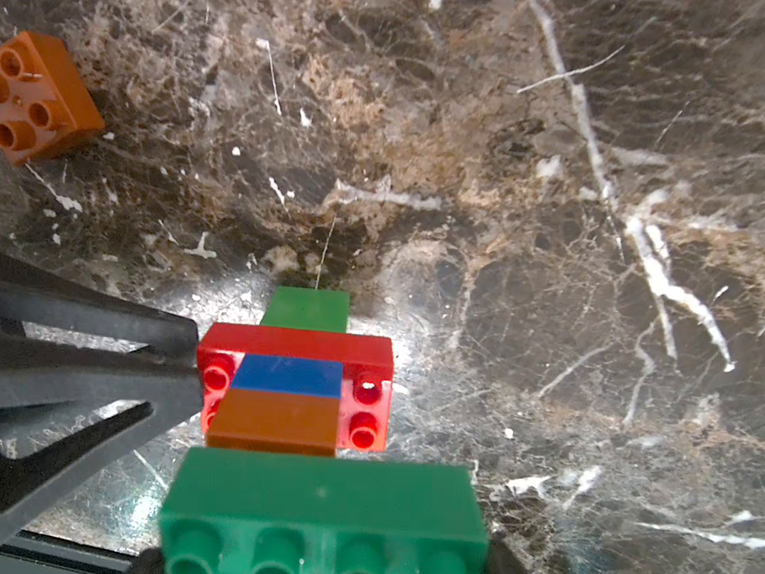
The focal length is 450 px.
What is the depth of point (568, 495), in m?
0.224
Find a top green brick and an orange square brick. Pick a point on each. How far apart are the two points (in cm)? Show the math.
Top green brick: pixel (301, 308), depth ≈ 17.3 cm
Orange square brick: pixel (22, 84), depth ≈ 15.5 cm
Difference across the image ≈ 12.1 cm
Depth difference = 17.3 − 15.5 = 1.8 cm
Total distance = √(difference across the image² + depth difference²) = √(12.1² + 1.8²) = 12.2 cm
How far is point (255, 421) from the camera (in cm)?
11.2
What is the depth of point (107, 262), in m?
0.199
